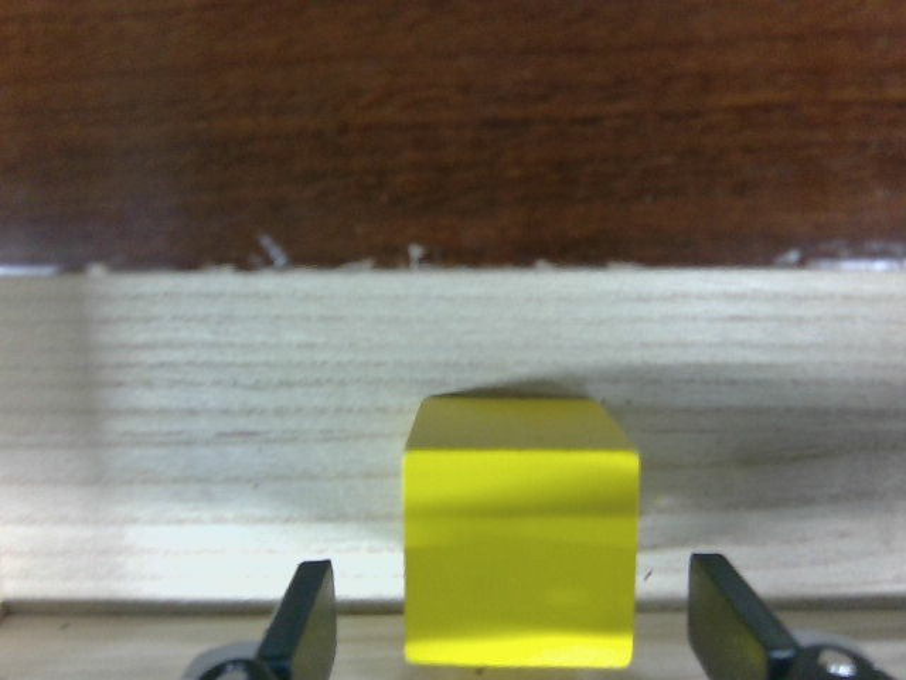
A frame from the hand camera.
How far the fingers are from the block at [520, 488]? It measures 3.6 cm.
